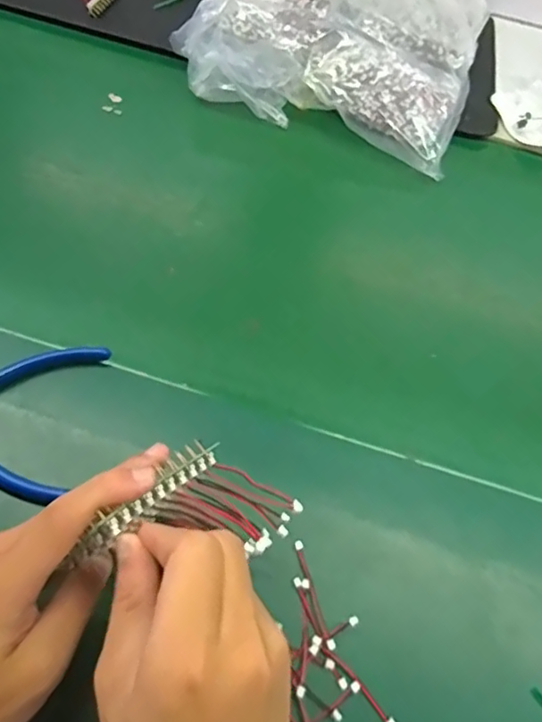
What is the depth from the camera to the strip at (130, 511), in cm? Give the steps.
Opposite edges: (56, 571), (216, 445)
Real size across the line of sight ≈ 9.6 cm
Size in pixels = √((216 - 56)² + (571 - 445)²) = 204 px
Focal length ≈ 580 px
Depth = focal length · real size / size in pixels = 580 · 9.6 / 204 = 27.3 cm
